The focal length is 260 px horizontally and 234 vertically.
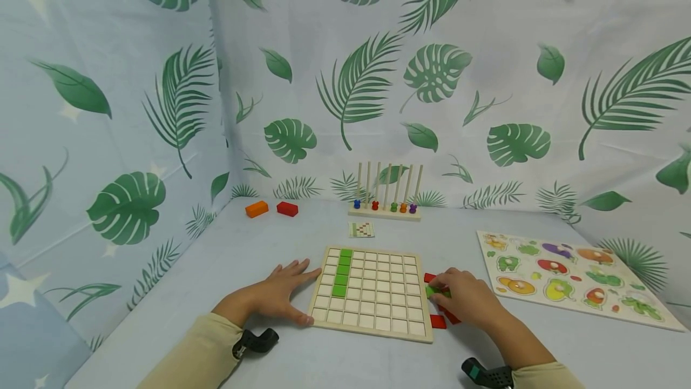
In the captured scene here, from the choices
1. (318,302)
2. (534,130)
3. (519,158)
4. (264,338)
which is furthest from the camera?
(519,158)

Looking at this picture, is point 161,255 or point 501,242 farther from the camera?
point 501,242

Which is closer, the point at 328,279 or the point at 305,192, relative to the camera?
the point at 328,279

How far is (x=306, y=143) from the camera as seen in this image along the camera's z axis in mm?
727

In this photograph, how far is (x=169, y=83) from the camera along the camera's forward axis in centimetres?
48.2

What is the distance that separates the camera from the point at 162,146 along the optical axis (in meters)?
0.48

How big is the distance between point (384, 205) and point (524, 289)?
1.258 ft

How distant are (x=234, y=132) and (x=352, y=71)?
369mm

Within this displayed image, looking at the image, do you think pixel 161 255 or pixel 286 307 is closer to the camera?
pixel 286 307

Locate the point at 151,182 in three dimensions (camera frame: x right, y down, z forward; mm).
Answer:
(-330, -25, 468)

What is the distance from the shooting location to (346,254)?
0.62m

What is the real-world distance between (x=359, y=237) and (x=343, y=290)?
183mm

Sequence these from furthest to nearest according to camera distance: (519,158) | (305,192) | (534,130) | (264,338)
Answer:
1. (305,192)
2. (519,158)
3. (534,130)
4. (264,338)

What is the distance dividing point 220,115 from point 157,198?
0.26 m

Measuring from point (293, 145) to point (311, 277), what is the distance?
39.7 centimetres

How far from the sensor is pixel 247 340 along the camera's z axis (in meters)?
0.41

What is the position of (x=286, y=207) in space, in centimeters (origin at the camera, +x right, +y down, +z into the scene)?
(-14.2, 4.1, 77.2)

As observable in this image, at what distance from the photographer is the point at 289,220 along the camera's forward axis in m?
0.76

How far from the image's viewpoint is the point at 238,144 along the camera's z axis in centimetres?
75.9

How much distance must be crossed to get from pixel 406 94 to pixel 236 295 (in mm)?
586

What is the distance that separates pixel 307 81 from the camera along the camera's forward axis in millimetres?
623

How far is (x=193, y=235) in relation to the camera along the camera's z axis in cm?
66.9

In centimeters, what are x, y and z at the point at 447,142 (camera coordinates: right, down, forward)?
(29.0, -14.8, 67.3)
